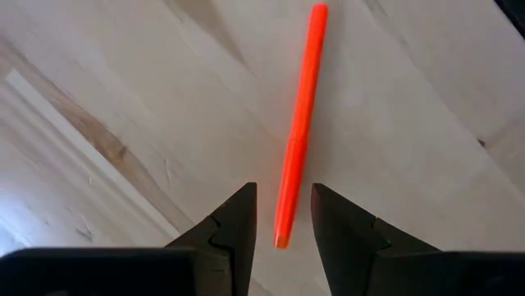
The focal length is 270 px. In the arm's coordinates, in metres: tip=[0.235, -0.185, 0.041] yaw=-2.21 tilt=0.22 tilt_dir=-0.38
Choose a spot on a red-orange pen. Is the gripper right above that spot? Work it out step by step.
Red-orange pen: pixel (298, 140)
Where the gripper would land: (286, 173)
Gap right in the image ≈ 0.006 m
Gap up in the image ≈ 0.019 m
Image right, in the arm's axes = (cos(yaw), sin(yaw)) = (cos(-2.21), sin(-2.21)) = (-0.597, -0.803)
Image up, in the arm's axes = (-sin(yaw), cos(yaw)) = (0.803, -0.597)
Move = gap right × image right + gap up × image up = 0.006 × (-0.597, -0.803) + 0.019 × (0.803, -0.597) = (0.012, -0.016) m
Target = tip + move = (0.235, -0.185) + (0.012, -0.016) = (0.247, -0.201) m
Length of the move = √(0.012² + (-0.016)²) = 0.02000 m
Lined up (within 0.02 m)? 0.02000 ≥ 0.02, so no
